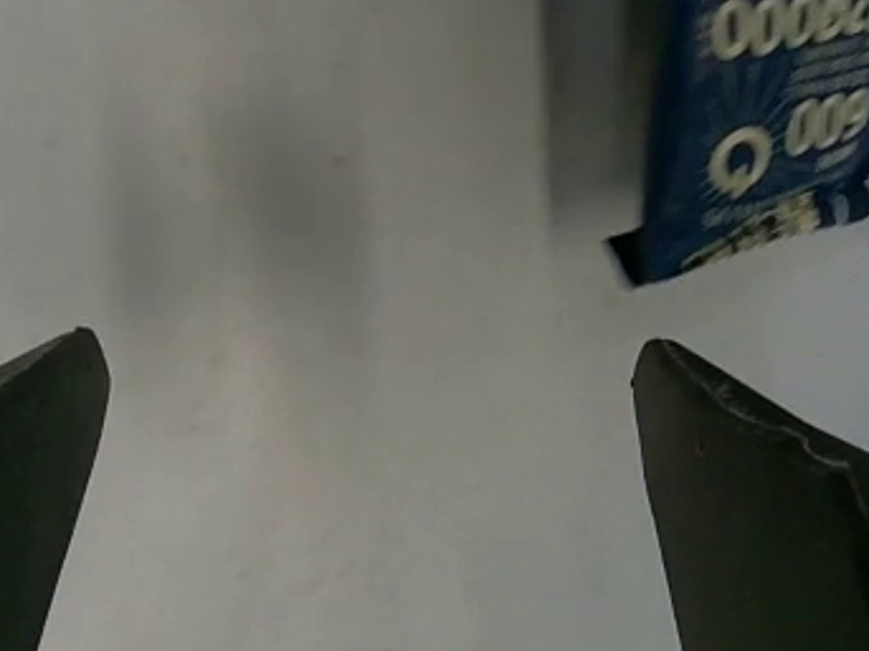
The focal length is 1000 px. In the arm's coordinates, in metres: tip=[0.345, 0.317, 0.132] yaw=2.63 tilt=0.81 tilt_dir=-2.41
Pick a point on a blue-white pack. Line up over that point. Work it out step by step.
Blue-white pack: pixel (827, 59)
Spot straight below the gripper: (249, 260)
Offset right in the picture ≈ 0.120 m
Offset up in the picture ≈ 0.050 m
Picture right, in the arm's axes = (cos(yaw), sin(yaw)) = (cos(2.63), sin(2.63)) = (-0.872, 0.490)
Picture up, in the arm's axes = (-sin(yaw), cos(yaw)) = (-0.490, -0.872)
Move = offset right · picture right + offset up · picture up = 0.120 · (-0.872, 0.490) + 0.050 · (-0.490, -0.872) = (-0.129, 0.015) m
Target = tip + move = (0.345, 0.317) + (-0.129, 0.015) = (0.216, 0.332) m
Length of the move = √((-0.129)² + 0.015²) = 0.130 m
Lined up before moving (within 0.02 m)? 0.130 ≥ 0.02, so no
